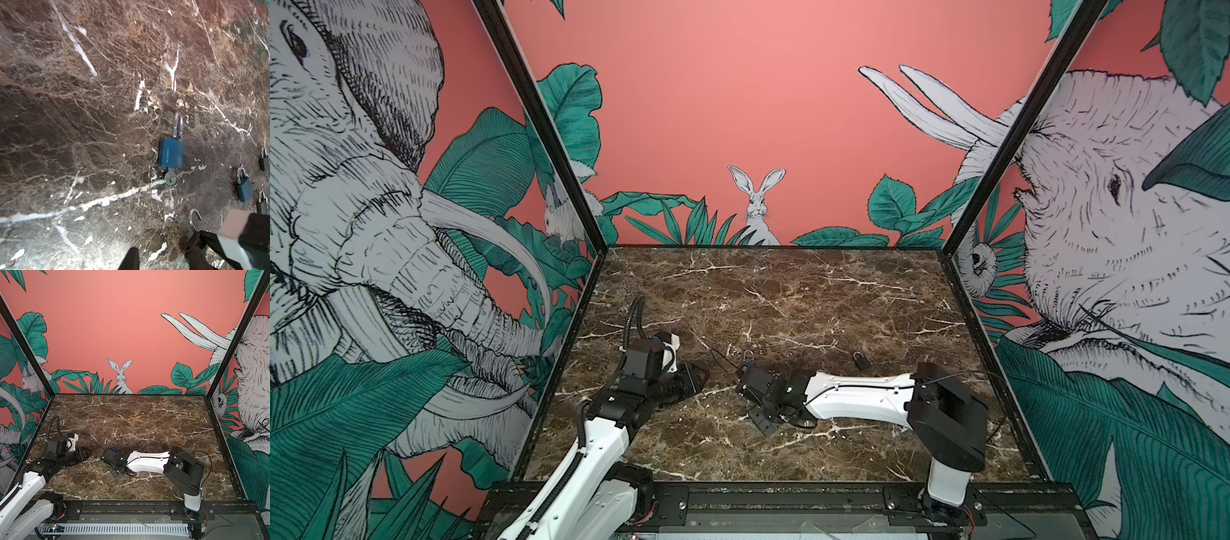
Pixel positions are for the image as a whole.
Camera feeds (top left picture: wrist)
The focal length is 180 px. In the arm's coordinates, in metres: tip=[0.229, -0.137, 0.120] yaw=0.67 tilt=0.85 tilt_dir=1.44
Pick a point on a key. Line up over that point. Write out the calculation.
Key: at (170, 179)
Where the gripper would land: (88, 216)
Gap right in the picture ~ 0.102 m
Gap up in the picture ~ 0.030 m
Picture right, in the arm's axes = (cos(yaw), sin(yaw)) = (cos(0.67), sin(0.67)) = (0.784, 0.621)
Picture up, in the arm's axes = (-sin(yaw), cos(yaw)) = (-0.621, 0.784)
Move = gap right * picture right + gap up * picture up = 0.102 * (0.784, 0.621) + 0.030 * (-0.621, 0.784) = (0.061, 0.087) m
Goal = tip + move = (0.229, -0.137) + (0.061, 0.087) = (0.290, -0.050) m
Length of the move = sqrt(0.061**2 + 0.087**2) = 0.106 m
Lined up before moving (within 0.02 m)? 0.106 >= 0.02, so no
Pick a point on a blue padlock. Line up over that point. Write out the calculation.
Blue padlock: at (170, 153)
Where the gripper would land: (88, 216)
Gap right in the picture ~ 0.094 m
Gap up in the picture ~ 0.064 m
Picture right, in the arm's axes = (cos(yaw), sin(yaw)) = (cos(0.67), sin(0.67)) = (0.784, 0.621)
Picture up, in the arm's axes = (-sin(yaw), cos(yaw)) = (-0.621, 0.784)
Move = gap right * picture right + gap up * picture up = 0.094 * (0.784, 0.621) + 0.064 * (-0.621, 0.784) = (0.034, 0.109) m
Goal = tip + move = (0.229, -0.137) + (0.034, 0.109) = (0.263, -0.028) m
Length of the move = sqrt(0.034**2 + 0.109**2) = 0.114 m
Lined up before moving (within 0.02 m)? 0.114 >= 0.02, so no
